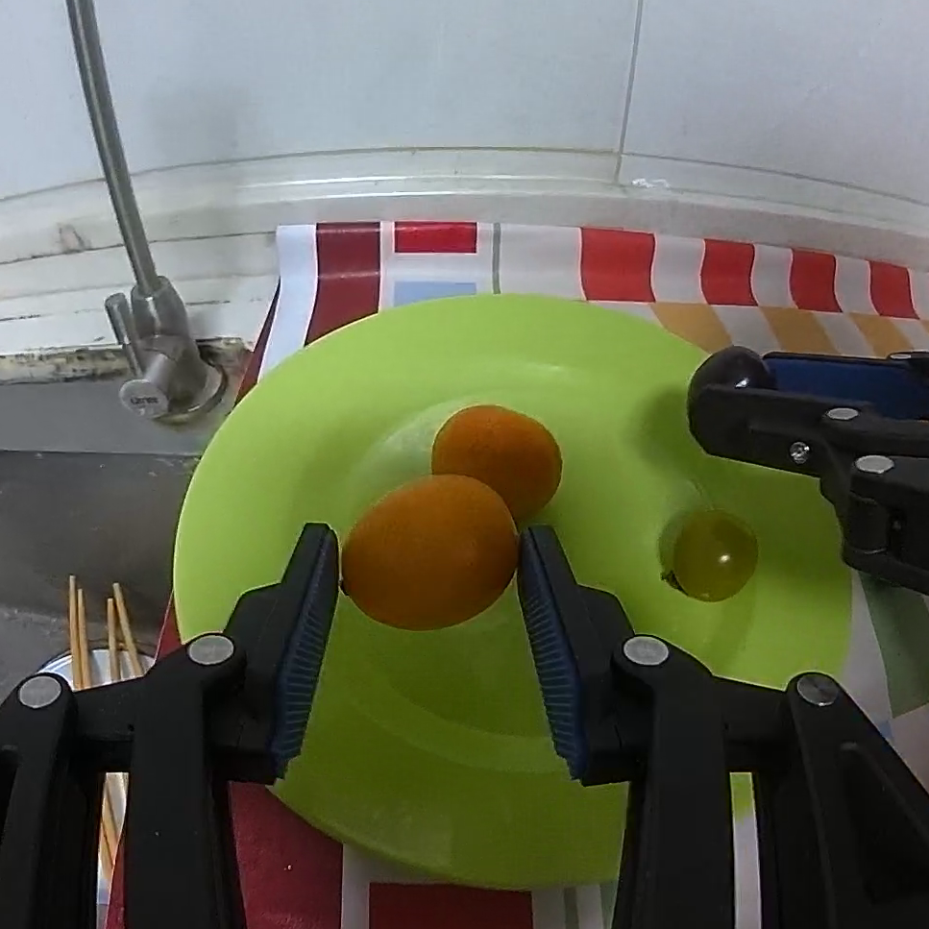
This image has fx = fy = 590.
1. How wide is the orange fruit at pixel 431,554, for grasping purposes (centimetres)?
3.6
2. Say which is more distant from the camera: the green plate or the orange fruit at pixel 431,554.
green plate
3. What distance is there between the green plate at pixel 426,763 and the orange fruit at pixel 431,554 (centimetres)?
6.7
